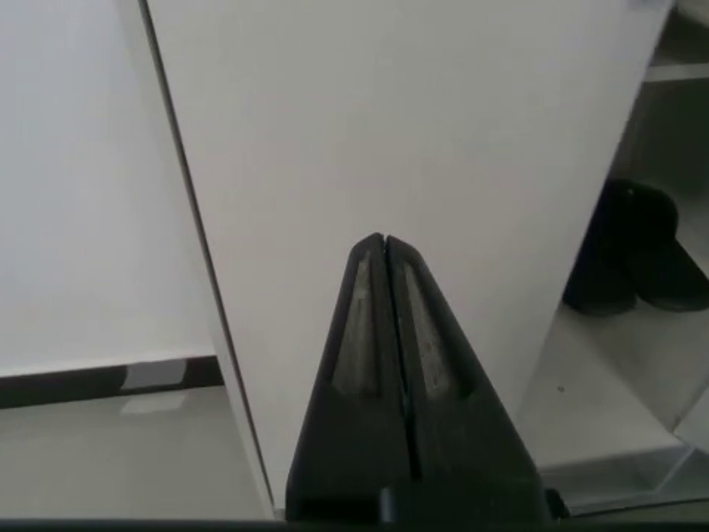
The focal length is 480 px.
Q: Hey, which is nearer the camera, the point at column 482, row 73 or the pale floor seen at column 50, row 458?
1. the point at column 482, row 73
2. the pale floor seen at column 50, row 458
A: 1
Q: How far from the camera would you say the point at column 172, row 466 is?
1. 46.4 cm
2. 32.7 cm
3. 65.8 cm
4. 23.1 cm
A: 3
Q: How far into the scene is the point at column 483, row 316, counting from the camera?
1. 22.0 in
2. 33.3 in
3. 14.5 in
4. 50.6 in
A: 3
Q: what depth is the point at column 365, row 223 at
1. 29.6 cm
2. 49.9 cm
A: 1
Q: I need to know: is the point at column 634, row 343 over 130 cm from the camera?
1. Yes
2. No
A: 2
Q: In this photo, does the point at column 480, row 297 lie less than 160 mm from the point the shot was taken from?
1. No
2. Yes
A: 1
